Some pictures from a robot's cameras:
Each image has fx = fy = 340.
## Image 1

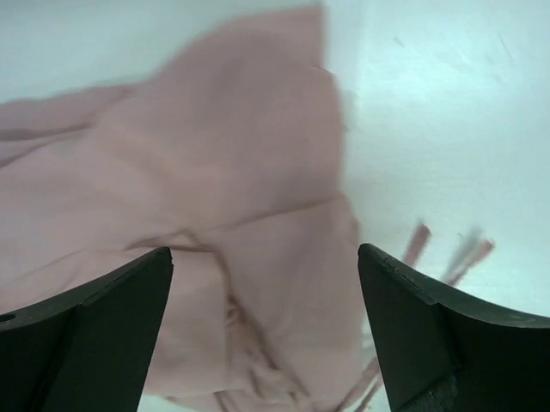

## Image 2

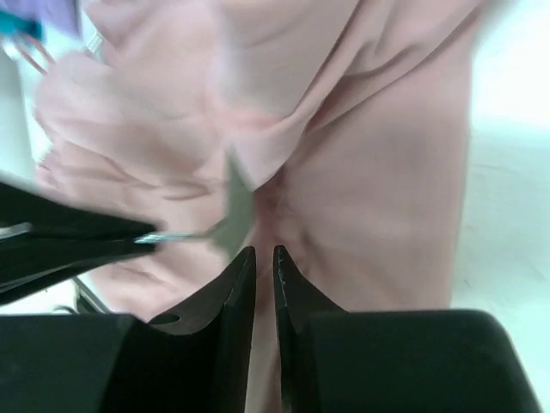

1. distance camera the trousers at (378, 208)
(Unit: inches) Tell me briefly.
Roughly 5.8 inches from the viewpoint.
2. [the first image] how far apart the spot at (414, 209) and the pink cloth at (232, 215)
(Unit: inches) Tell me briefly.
It's about 5.4 inches.
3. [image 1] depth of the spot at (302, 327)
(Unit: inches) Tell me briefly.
Estimated at 10.0 inches.
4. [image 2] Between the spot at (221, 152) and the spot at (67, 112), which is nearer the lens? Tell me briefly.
The spot at (221, 152) is the nearer one.
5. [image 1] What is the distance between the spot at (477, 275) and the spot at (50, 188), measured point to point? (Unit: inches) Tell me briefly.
Somewhere around 13.2 inches.
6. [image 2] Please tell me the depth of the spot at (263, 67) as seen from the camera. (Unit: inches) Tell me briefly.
Maybe 4.9 inches.
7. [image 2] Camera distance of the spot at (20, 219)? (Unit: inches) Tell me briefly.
About 4.5 inches.
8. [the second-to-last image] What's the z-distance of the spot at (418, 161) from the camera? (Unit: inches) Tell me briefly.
Depth: 9.5 inches.
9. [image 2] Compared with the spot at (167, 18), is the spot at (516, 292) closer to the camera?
Yes
